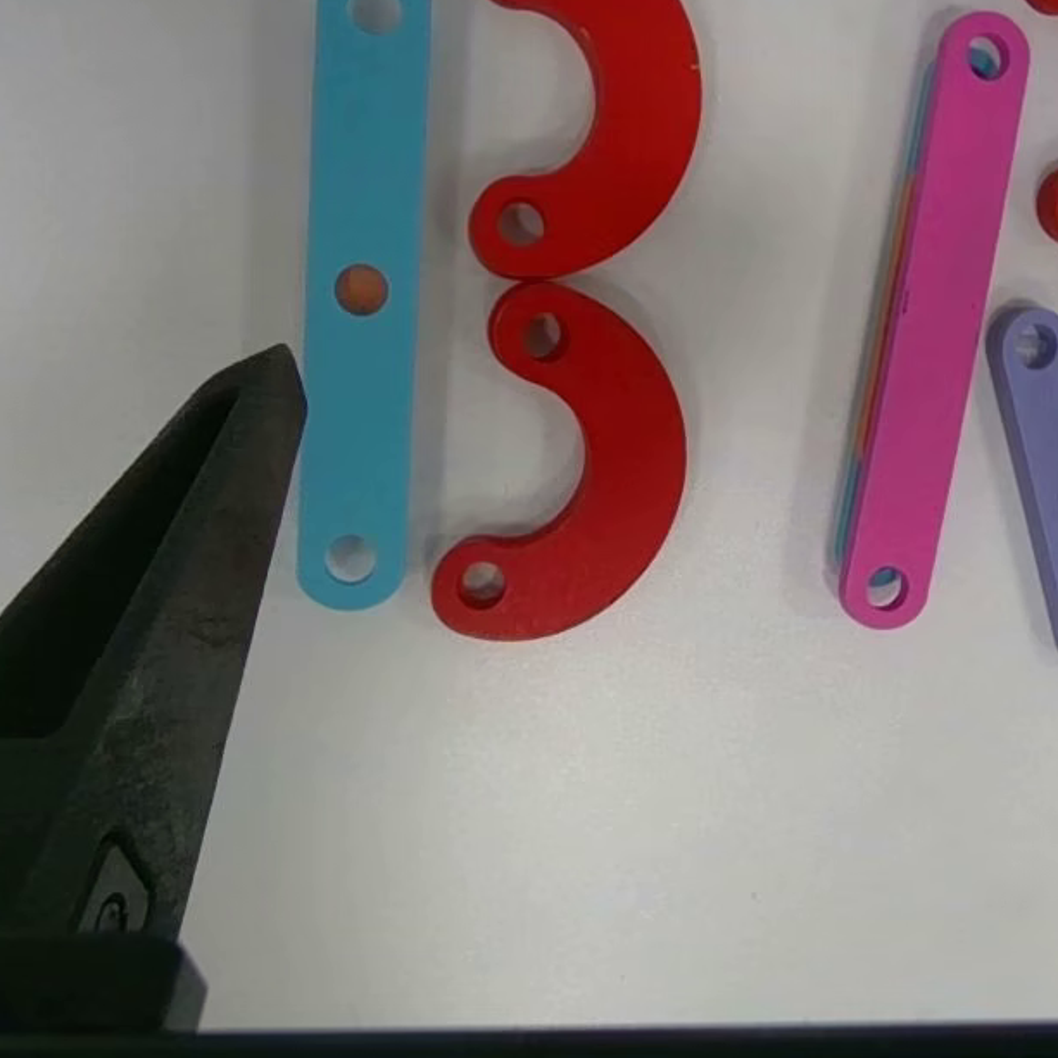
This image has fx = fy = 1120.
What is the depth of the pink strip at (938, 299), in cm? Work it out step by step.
Actual size ≈ 13.1 cm
Edges: (880, 626), (990, 13)
Size in the image = √((990 − 880)² + (626 − 13)²) = 623 px
Depth = focal length × actual size / size in the image = 1120 × 13.1 / 623 = 23.6 cm
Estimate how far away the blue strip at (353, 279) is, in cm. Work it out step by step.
Actual size ≈ 2.0 cm
Edges: (306, 277), (418, 282)
Size in the image = √((418 − 306)² + (282 − 277)²) = 112 px
Depth = focal length × actual size / size in the image = 1120 × 2.0 / 112 = 20.0 cm
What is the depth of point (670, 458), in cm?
22.6
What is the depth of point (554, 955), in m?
0.239
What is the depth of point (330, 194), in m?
0.200
